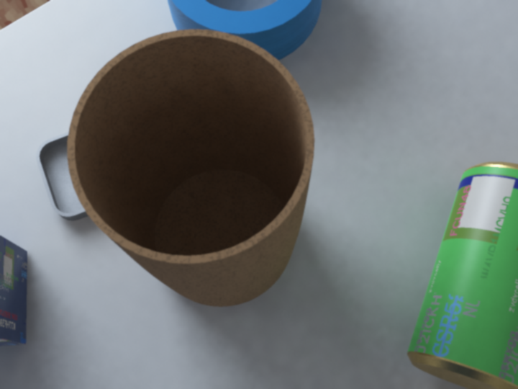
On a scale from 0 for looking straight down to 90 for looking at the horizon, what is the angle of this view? 16°
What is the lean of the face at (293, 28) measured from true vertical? 0°
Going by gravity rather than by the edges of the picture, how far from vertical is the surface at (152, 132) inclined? 1°
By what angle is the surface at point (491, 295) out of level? 11°
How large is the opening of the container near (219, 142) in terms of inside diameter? 0.095 m
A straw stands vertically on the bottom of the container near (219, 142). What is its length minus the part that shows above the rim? 0.173 m
